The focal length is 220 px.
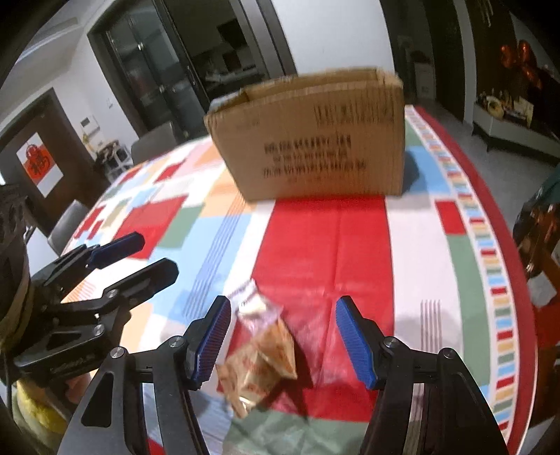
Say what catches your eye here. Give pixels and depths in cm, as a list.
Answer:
- open-topped cardboard box (311, 140): 22.2 cm

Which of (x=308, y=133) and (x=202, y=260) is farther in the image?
(x=202, y=260)

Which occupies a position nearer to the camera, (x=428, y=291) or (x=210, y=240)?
(x=428, y=291)

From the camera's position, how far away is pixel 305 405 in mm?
144

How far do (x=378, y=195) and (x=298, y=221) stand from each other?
114 mm

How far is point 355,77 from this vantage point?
0.815 ft

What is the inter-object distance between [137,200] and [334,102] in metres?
0.614

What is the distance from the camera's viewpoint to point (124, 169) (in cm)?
168.8

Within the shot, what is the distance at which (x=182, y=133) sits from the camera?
1.645 meters

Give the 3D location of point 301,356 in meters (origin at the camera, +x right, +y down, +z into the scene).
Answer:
(0.016, 0.105, 0.175)

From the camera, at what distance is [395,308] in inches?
6.90

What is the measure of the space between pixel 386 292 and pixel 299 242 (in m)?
0.118

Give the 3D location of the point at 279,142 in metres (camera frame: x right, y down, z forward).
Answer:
(-0.004, -0.115, 0.233)

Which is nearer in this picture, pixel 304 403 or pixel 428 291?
pixel 304 403

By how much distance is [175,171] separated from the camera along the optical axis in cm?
56.3

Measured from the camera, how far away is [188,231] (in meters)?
0.342

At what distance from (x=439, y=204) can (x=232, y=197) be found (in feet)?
1.068

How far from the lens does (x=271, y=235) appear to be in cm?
28.0
